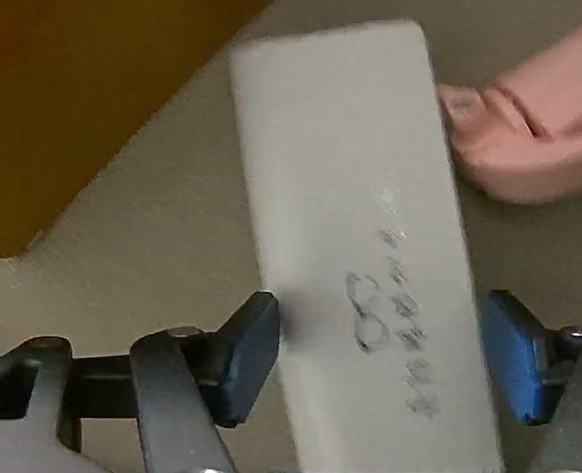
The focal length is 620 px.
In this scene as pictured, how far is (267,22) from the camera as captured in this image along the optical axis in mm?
219

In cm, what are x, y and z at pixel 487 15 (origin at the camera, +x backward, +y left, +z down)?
(-20.9, -7.1, -8.0)

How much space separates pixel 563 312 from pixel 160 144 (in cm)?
15.6

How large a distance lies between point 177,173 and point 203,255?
3.0 centimetres

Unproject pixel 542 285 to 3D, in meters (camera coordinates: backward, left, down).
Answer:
(-0.210, -0.089, 0.019)

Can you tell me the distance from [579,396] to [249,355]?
0.191ft

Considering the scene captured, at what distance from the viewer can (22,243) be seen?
216 mm

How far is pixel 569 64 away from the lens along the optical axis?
0.636 feet

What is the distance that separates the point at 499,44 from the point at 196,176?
0.387ft

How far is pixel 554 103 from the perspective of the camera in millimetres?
193

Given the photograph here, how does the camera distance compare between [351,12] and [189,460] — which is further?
[351,12]

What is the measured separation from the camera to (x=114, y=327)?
0.213 m

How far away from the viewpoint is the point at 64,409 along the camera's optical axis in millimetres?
85

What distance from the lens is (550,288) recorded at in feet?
0.688

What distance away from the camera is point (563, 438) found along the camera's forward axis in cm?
7.0

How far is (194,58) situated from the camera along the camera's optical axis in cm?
20.9

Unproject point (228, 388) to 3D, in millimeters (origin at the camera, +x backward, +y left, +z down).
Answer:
(-100, 11, 25)

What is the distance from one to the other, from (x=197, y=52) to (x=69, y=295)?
9.8 cm

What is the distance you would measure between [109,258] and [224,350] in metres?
0.123
